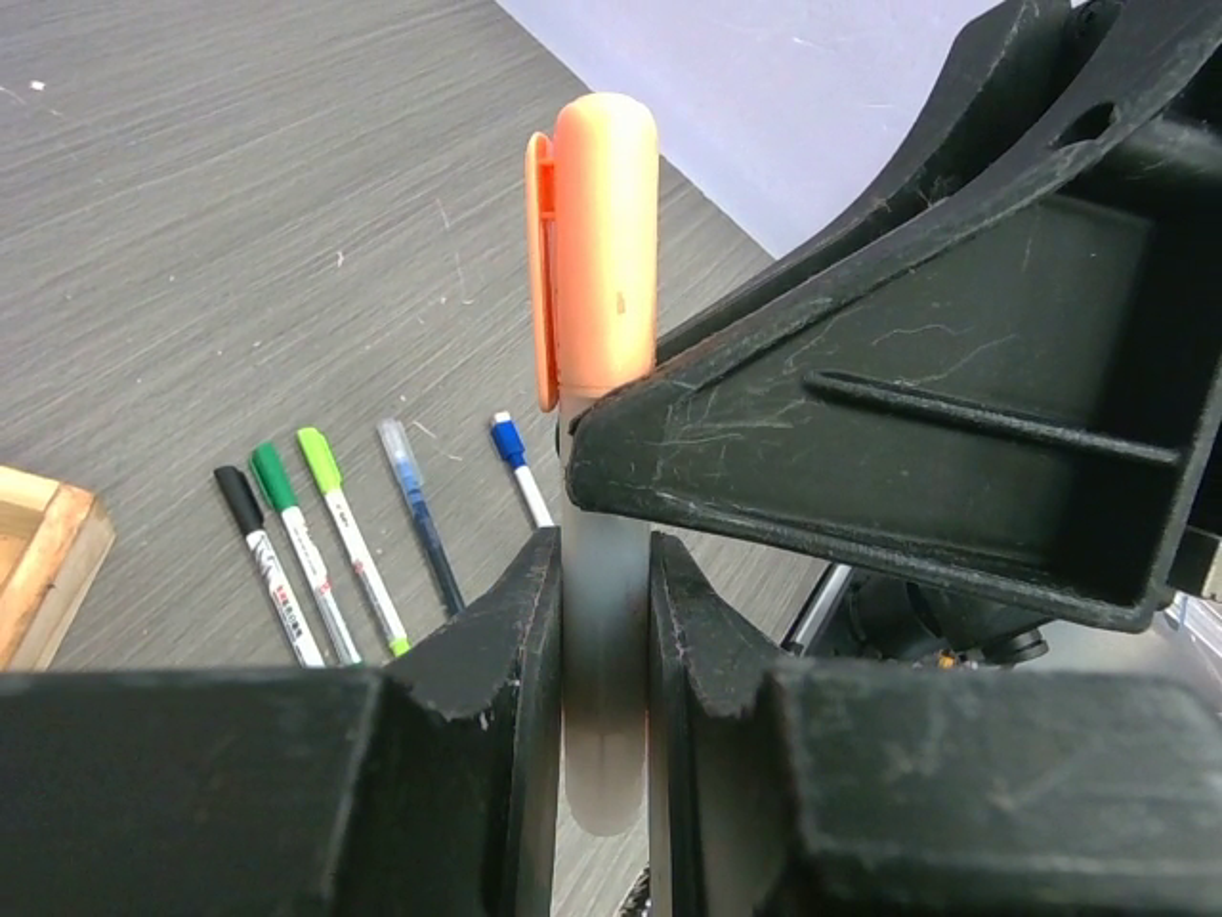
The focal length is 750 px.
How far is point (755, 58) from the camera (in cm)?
64.9
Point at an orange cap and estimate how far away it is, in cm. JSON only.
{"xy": [592, 180], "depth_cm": 10.0}
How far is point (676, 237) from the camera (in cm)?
65.1
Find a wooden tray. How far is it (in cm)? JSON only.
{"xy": [58, 533], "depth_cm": 31.7}
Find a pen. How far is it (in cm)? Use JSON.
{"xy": [264, 459], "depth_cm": 41.1}
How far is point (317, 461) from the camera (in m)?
0.423
